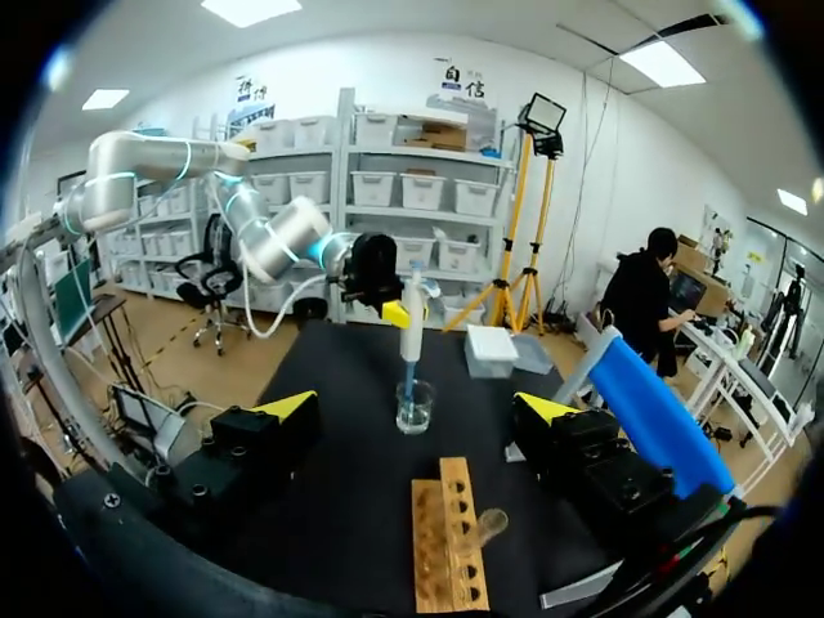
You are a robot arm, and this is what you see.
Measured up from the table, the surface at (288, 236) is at 11.8 inches.
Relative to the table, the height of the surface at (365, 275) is 10.2 inches.
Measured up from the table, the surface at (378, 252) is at 11.5 inches.
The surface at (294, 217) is 13.1 inches above the table.
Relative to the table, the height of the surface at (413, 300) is 10.1 inches.
